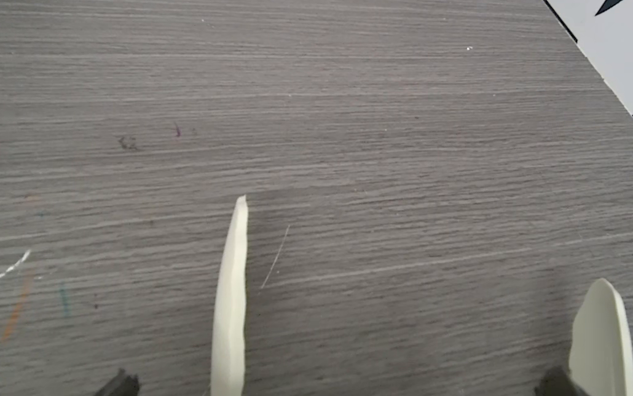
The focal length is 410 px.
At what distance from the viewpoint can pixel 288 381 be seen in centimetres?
14.7

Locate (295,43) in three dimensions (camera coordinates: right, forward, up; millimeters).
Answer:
(-12, 244, 88)

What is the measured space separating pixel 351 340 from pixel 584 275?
11.5 centimetres

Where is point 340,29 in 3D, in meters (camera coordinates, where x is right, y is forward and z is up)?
(0.015, 0.258, 0.103)

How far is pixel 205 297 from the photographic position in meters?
0.159

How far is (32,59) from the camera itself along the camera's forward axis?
21.0cm

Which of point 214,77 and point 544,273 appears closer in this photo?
point 544,273

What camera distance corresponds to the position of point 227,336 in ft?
0.391

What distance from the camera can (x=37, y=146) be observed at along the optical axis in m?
0.183

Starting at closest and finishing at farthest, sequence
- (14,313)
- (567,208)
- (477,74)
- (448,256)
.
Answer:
(14,313) → (448,256) → (567,208) → (477,74)

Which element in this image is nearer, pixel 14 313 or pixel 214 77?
pixel 14 313

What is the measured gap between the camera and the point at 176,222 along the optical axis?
0.567 ft

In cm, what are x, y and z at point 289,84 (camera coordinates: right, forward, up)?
(-1.4, 22.5, 5.9)

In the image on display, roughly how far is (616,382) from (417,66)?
0.182 m

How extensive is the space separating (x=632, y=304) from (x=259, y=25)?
238 mm

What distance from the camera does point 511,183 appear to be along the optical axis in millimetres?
208

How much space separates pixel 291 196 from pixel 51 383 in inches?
3.97

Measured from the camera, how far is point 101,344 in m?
0.147

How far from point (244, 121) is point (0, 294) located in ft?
0.366

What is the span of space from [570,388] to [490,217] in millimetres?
120

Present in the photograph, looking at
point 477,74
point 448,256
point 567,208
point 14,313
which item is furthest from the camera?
point 477,74

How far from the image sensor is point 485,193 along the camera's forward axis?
20.3 cm

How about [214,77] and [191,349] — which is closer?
[191,349]
